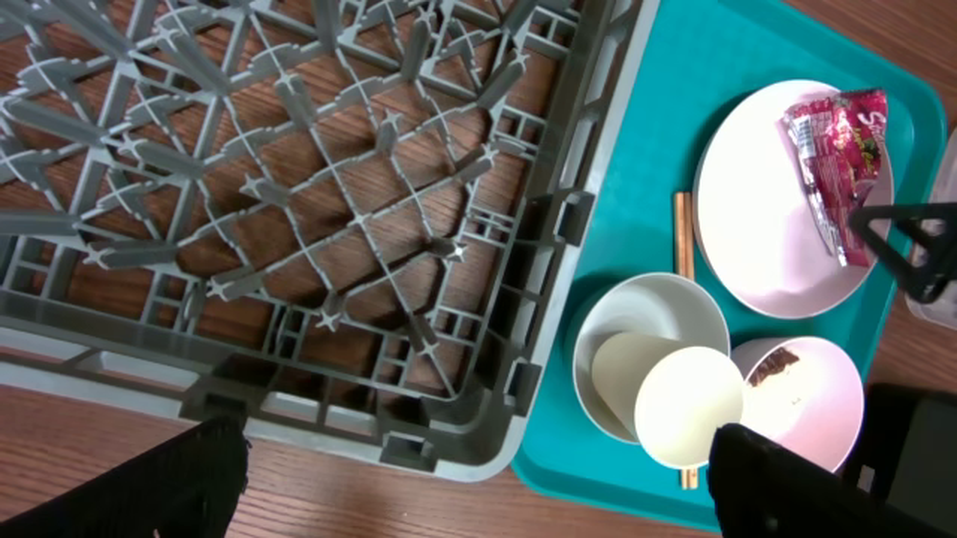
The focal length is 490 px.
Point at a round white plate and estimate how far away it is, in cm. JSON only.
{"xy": [775, 268], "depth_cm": 39.7}
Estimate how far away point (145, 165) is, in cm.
28.4
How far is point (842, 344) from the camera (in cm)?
42.7
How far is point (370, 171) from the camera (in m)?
0.32
